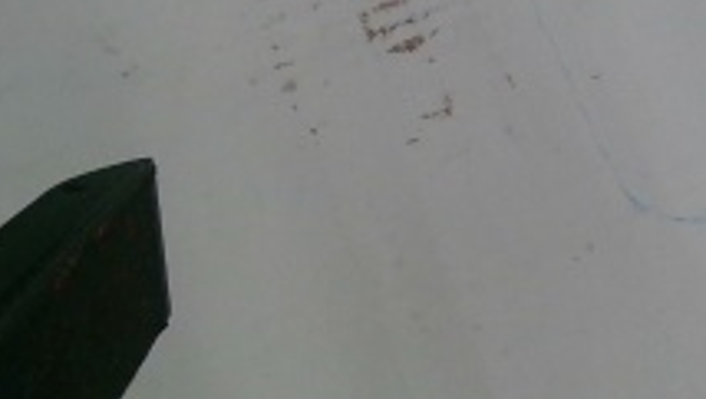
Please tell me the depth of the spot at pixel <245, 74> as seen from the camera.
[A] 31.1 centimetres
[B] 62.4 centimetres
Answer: A
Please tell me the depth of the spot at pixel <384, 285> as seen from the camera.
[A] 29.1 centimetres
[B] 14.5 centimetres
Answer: A
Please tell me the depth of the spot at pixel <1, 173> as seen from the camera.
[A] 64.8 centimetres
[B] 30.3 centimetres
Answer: B
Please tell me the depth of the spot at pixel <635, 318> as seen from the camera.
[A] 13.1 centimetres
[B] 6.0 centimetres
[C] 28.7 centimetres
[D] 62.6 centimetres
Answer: C
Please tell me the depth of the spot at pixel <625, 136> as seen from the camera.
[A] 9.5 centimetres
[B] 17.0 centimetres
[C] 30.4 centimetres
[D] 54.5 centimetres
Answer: C
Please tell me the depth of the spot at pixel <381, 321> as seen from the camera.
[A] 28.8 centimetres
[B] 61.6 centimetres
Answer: A
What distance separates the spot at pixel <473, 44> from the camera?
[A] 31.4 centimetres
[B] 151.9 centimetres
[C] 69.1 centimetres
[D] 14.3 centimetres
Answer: A
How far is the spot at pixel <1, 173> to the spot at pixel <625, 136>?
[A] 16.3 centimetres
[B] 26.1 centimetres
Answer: B
